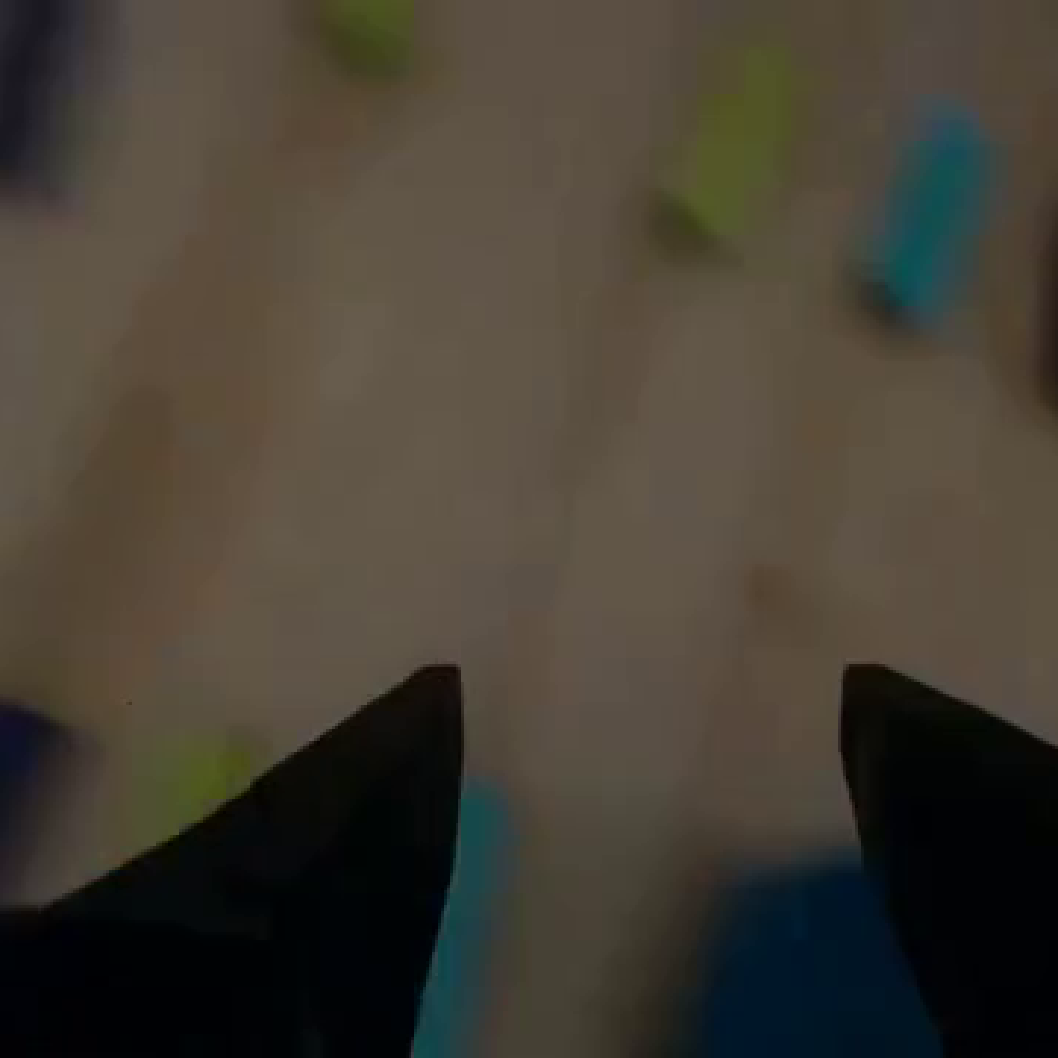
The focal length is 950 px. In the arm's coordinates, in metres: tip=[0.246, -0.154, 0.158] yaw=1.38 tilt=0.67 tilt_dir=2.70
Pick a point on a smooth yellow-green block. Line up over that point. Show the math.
Smooth yellow-green block: at (727, 174)
Where the gripper would land: (489, 774)
Gap right in the image ≈ 0.072 m
Gap up in the image ≈ 0.190 m
Image right, in the arm's axes = (cos(yaw), sin(yaw)) = (cos(1.38), sin(1.38)) = (0.190, 0.982)
Image up, in the arm's axes = (-sin(yaw), cos(yaw)) = (-0.982, 0.190)
Move = gap right · image right + gap up · image up = 0.072 · (0.190, 0.982) + 0.190 · (-0.982, 0.190) = (-0.173, 0.107) m
Target = tip + move = (0.246, -0.154) + (-0.173, 0.107) = (0.073, -0.047) m
Distance to move = √((-0.173)² + 0.107²) = 0.203 m
Lined up before moving (within 0.02 m)? 0.203 ≥ 0.02, so no
